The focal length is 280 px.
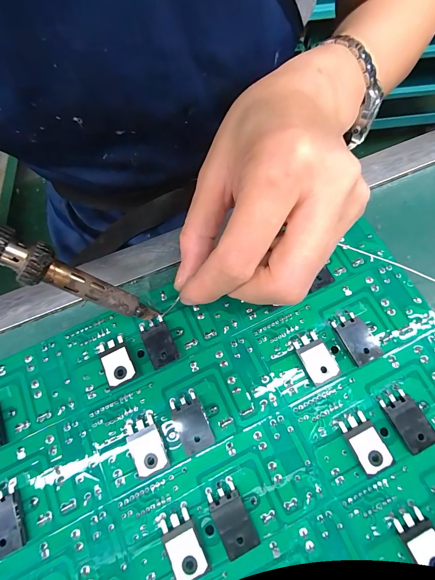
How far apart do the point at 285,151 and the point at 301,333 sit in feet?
0.309

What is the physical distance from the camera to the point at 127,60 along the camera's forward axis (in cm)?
14.4

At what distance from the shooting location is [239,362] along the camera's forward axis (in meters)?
0.152

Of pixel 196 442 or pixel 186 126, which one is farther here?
pixel 186 126

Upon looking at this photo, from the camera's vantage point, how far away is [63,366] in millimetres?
153

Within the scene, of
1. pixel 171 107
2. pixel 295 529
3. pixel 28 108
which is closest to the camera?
pixel 295 529

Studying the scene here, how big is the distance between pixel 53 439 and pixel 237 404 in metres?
0.095

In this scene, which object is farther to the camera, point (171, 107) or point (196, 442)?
point (171, 107)

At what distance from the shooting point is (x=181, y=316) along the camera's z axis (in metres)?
0.160

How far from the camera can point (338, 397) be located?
14.5 centimetres

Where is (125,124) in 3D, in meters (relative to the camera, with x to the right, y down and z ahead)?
(-0.058, -0.105, 0.180)

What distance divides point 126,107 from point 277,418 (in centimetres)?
19.4

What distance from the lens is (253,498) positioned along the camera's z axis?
0.133m

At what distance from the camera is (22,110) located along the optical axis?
0.155 meters

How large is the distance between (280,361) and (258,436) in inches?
1.51

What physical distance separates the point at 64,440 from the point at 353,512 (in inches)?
5.60

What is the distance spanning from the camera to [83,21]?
4.91 inches

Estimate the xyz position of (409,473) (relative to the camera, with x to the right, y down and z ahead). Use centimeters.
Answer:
(9.0, 8.6, 13.3)

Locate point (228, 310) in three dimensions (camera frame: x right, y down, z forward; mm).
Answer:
(7, 11, 161)

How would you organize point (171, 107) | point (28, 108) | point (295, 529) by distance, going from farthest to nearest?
point (171, 107)
point (28, 108)
point (295, 529)

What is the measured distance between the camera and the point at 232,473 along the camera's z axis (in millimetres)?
136

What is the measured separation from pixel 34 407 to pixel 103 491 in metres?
0.055
